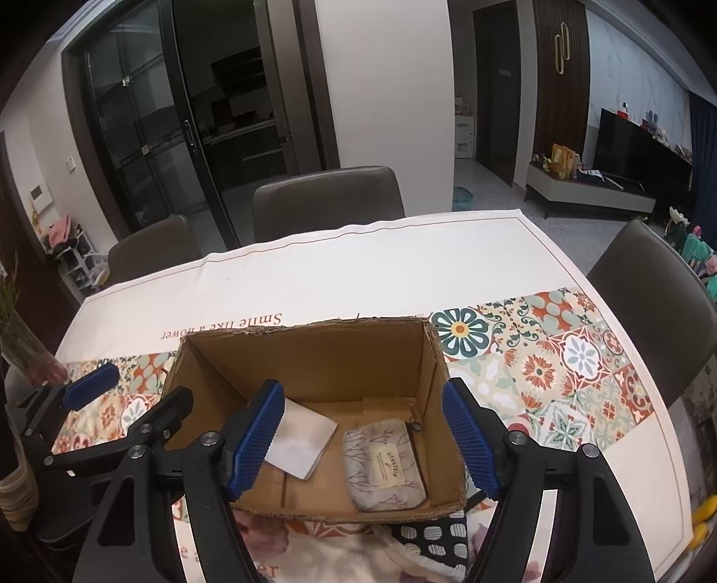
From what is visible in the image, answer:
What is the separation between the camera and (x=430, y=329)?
21.4cm

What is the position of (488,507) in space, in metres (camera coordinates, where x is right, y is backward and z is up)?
(0.137, -0.222, -0.217)

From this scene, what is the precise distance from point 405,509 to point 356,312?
29.7 centimetres

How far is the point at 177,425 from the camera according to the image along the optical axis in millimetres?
113

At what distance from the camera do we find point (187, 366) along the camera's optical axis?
0.751 ft

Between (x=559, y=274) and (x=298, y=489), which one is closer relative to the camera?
(x=298, y=489)

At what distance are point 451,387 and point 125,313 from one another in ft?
2.554

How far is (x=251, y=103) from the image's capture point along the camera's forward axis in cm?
260.1

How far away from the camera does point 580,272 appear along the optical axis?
17.23 inches

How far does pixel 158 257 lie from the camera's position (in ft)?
2.068

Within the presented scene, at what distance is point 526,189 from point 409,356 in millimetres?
2703

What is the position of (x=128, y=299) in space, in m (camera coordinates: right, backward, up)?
(-0.648, -0.563, 0.026)

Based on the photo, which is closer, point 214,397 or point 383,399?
point 214,397

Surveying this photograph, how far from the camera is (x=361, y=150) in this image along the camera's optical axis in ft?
3.958

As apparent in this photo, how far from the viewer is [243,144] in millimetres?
2693

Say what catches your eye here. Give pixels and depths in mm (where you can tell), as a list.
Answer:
- flat white folded cloth (303, 441): 285 mm
- grey leaf-printed zip pouch (386, 467): 248 mm
- cream fleecy cloth (350, 560)
- patterned tablecloth (560, 358): 331 mm

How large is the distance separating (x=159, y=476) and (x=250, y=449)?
41 millimetres

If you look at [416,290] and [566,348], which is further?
[416,290]
